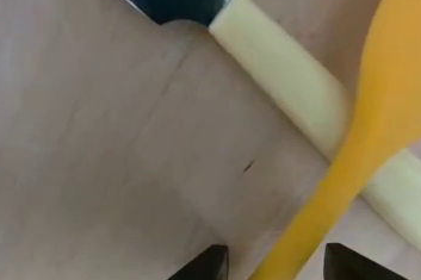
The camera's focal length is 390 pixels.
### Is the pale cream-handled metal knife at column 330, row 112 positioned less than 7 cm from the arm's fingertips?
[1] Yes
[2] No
[1]

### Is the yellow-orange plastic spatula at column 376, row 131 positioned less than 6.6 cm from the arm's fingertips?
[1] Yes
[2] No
[1]

